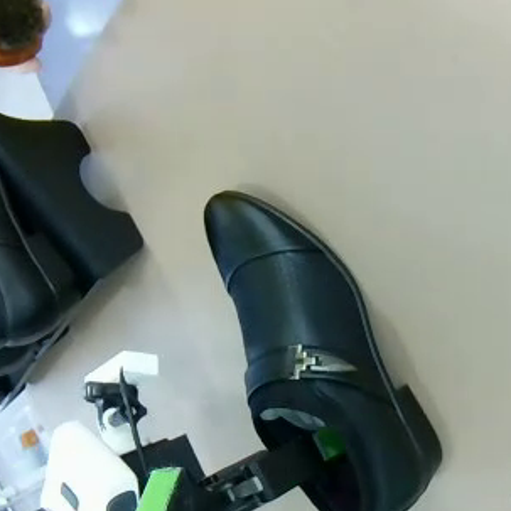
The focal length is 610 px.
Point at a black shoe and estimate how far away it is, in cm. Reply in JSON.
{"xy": [317, 376], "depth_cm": 39.5}
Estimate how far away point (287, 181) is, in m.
0.457
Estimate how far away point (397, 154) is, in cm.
39.9
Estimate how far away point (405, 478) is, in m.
0.412
